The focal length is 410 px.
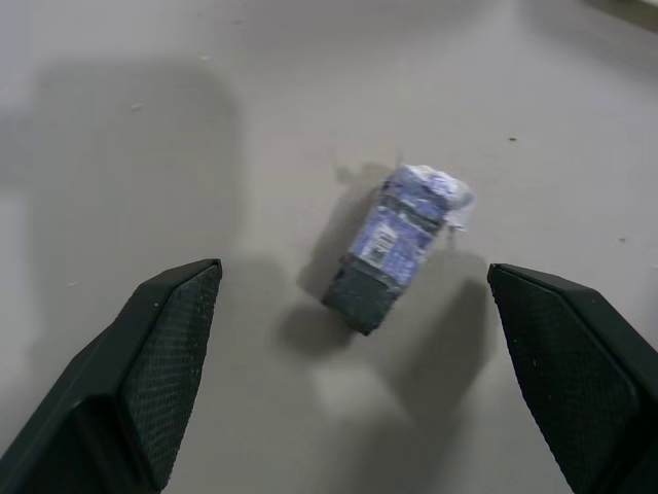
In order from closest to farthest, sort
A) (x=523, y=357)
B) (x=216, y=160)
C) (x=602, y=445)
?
(x=602, y=445) < (x=523, y=357) < (x=216, y=160)

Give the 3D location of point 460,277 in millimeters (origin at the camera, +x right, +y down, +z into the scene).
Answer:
(34, 8, 106)

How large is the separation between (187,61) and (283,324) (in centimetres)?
8.1

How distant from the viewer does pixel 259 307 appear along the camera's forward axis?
10.4cm

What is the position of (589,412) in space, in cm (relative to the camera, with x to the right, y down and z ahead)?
(4.3, 2.7, 6.6)

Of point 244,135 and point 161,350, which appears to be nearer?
point 161,350

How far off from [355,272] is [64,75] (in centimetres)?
10.2

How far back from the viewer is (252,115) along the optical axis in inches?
4.51

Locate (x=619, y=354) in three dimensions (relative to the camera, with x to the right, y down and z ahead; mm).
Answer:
(44, 16, 61)

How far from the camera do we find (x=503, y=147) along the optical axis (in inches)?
4.49

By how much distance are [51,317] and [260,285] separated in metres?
0.05

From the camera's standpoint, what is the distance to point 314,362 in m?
0.10

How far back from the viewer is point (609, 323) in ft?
0.22

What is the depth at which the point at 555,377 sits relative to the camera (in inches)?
2.95

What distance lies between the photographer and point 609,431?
0.201 feet

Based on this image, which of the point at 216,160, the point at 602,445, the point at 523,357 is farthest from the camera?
the point at 216,160

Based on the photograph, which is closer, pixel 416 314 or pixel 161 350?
pixel 161 350

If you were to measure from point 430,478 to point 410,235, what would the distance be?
0.06 m

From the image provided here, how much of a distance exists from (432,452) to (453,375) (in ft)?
0.06

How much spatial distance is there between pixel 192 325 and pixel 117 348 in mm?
22

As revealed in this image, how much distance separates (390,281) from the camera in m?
0.09

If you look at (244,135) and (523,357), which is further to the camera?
(244,135)

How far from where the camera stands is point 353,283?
9.0cm
